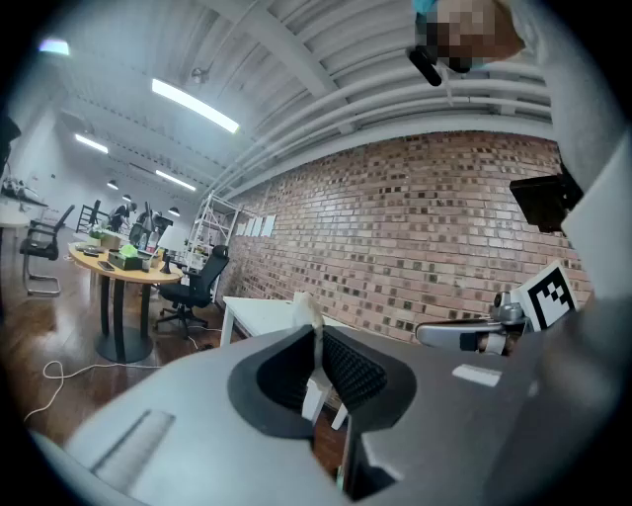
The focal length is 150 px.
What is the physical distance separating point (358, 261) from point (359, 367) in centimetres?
100.1

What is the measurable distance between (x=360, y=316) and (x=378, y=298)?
0.167 meters

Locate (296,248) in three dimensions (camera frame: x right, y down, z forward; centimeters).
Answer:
(-18.1, -3.5, 144.7)

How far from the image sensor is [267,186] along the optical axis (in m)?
2.310

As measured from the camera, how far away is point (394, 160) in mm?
1028

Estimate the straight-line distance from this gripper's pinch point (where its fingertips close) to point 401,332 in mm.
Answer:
896

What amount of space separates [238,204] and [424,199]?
10.850 ft

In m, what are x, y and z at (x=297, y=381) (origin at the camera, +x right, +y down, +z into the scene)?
(-0.012, 0.086, 0.080)

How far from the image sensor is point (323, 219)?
133.1 centimetres

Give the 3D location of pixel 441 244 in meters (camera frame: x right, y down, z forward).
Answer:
(0.742, -0.044, 0.718)

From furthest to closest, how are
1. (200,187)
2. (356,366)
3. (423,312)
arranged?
1. (200,187)
2. (423,312)
3. (356,366)

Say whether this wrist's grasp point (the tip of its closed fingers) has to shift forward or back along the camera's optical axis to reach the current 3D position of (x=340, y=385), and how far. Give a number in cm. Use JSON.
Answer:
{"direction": "back", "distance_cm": 3.4}

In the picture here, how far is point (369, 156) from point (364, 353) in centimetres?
153.6

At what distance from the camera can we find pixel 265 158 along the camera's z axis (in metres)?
2.083

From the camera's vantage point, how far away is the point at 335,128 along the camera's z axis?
1517 millimetres

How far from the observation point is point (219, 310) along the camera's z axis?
88.01 inches

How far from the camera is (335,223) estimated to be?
1238mm

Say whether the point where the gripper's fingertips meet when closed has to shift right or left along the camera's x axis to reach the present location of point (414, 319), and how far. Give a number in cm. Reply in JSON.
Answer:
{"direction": "right", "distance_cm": 55.5}

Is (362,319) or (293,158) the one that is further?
(293,158)

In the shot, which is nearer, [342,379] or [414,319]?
[342,379]

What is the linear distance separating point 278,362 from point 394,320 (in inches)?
36.64

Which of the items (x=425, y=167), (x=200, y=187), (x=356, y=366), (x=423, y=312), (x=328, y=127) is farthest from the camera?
(x=200, y=187)

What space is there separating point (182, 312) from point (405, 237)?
2374 mm

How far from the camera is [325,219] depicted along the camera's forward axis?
131.7cm

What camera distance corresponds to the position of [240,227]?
2.509 meters

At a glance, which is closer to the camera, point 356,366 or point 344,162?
point 356,366

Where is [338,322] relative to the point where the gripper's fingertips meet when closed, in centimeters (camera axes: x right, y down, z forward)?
(15.0, 43.4, 85.5)
